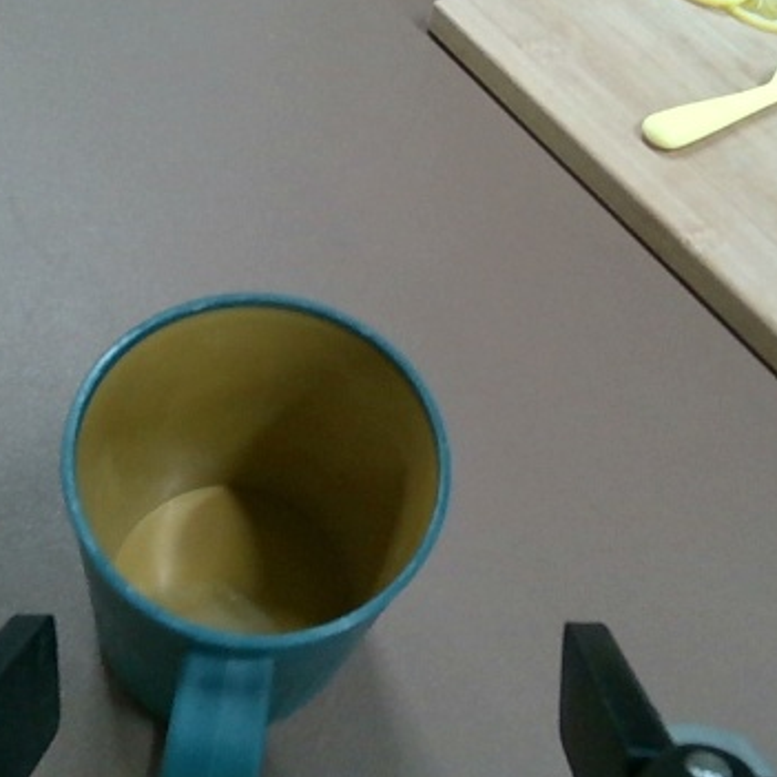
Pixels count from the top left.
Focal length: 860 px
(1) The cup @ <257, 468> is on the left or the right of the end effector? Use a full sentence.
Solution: Relative to my fingers, the cup @ <257, 468> is on my left.
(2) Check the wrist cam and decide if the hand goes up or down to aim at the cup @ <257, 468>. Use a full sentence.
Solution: To line up on the cup @ <257, 468>, the camera view shows the gripper should go up.
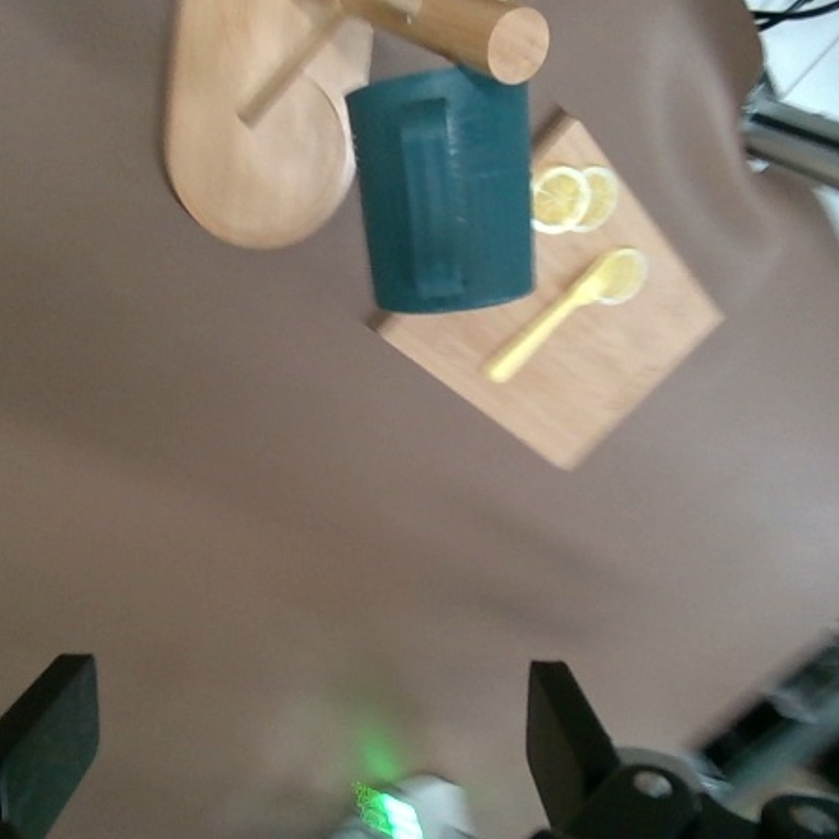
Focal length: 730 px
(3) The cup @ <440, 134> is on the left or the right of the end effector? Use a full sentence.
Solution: Relative to my fingers, the cup @ <440, 134> is on my right.
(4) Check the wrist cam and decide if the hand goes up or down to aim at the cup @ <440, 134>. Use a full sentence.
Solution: To line up on the cup @ <440, 134>, the camera view shows the gripper should go up.
